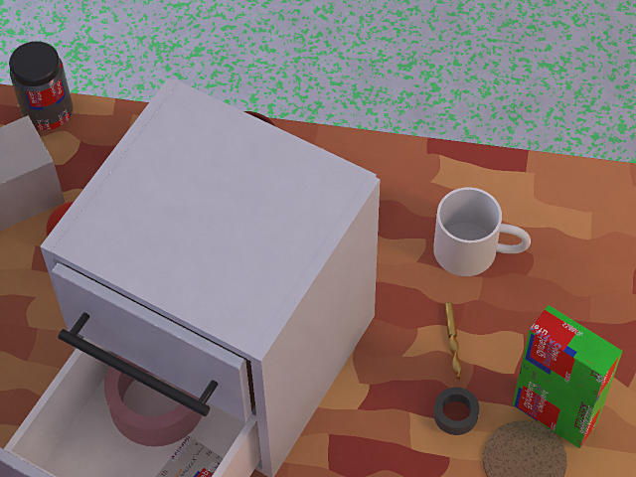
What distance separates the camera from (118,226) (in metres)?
1.546

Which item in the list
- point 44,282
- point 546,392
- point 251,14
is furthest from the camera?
point 251,14

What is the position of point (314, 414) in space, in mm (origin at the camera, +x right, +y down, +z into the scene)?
(-4, 195, 1761)

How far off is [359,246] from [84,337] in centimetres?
31.2

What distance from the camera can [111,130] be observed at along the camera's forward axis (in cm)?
195.5

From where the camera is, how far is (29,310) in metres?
1.831

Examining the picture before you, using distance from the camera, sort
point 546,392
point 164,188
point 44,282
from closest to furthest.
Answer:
point 164,188
point 546,392
point 44,282

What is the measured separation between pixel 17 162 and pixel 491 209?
54.6cm

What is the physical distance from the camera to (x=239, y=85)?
3070mm

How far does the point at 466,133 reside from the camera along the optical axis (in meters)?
3.009

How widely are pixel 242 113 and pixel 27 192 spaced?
36.1cm

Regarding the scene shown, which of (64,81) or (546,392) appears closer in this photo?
(546,392)

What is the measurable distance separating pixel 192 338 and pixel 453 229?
478 mm

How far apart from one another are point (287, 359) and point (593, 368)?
1.001ft

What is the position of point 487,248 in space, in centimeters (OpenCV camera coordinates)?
(19.2, 1.2, 180.4)

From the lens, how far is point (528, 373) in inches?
66.11

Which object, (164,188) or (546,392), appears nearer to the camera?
(164,188)

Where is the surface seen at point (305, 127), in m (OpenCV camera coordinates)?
(-0.015, -0.136, 1.954)

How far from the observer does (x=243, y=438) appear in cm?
162.4

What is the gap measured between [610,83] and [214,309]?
1.736 metres

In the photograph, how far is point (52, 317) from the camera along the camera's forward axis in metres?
1.826

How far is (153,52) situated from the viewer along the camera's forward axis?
311.3 centimetres

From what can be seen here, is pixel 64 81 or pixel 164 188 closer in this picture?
pixel 164 188
